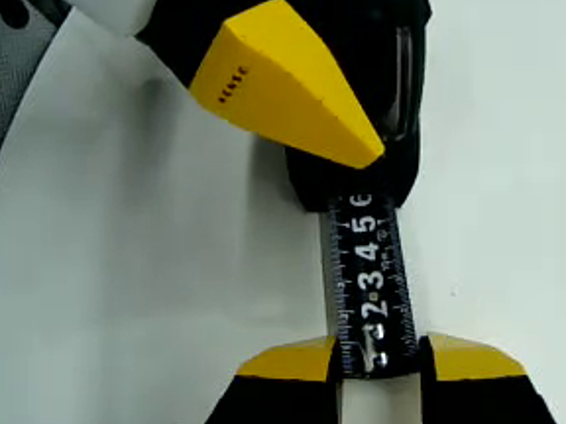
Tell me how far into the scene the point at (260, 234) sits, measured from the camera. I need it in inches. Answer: 6.1 in
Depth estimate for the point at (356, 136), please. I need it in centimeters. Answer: 9.6 cm
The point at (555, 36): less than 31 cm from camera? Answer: yes
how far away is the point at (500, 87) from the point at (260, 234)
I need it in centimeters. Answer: 12.2 cm
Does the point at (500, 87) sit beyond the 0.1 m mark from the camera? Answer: yes
